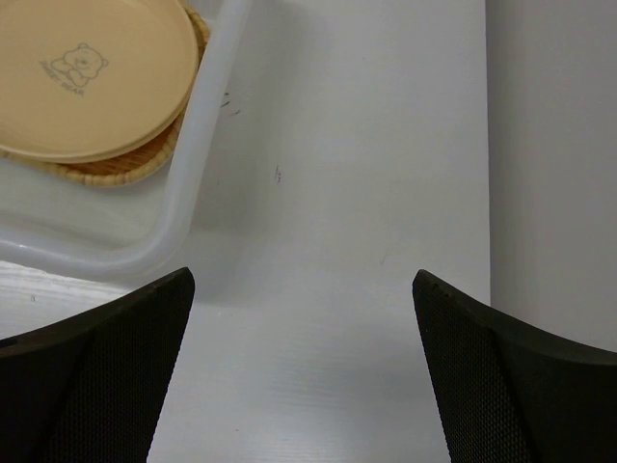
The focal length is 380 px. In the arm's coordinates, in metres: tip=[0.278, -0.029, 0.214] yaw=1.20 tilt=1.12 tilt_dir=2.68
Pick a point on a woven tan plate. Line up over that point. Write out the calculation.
Woven tan plate: pixel (133, 166)
Where the gripper would land: (268, 301)
Error right in the image: about -0.119 m
Error up in the image: about 0.106 m
Image right, in the arm's axes = (cos(yaw), sin(yaw)) = (cos(1.20), sin(1.20)) = (0.362, 0.932)
Image up, in the arm's axes = (-sin(yaw), cos(yaw)) = (-0.932, 0.362)
Move = error right * image right + error up * image up = -0.119 * (0.362, 0.932) + 0.106 * (-0.932, 0.362) = (-0.142, -0.073) m
Goal = tip + move = (0.278, -0.029) + (-0.142, -0.073) = (0.136, -0.102) m
Length of the move = sqrt((-0.142)^2 + (-0.073)^2) = 0.160 m
Already lined up (within 0.02 m)? 0.160 >= 0.02, so no
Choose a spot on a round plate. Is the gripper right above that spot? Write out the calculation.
Round plate: pixel (97, 72)
Where the gripper would land: (268, 301)
Error right in the image: about -0.155 m
Error up in the image: about 0.187 m
Image right, in the arm's axes = (cos(yaw), sin(yaw)) = (cos(1.20), sin(1.20)) = (0.362, 0.932)
Image up, in the arm's axes = (-sin(yaw), cos(yaw)) = (-0.932, 0.362)
Move = error right * image right + error up * image up = -0.155 * (0.362, 0.932) + 0.187 * (-0.932, 0.362) = (-0.230, -0.077) m
Goal = tip + move = (0.278, -0.029) + (-0.230, -0.077) = (0.048, -0.106) m
Length of the move = sqrt((-0.230)^2 + (-0.077)^2) = 0.243 m
Lined up (within 0.02 m)? 0.243 >= 0.02, so no
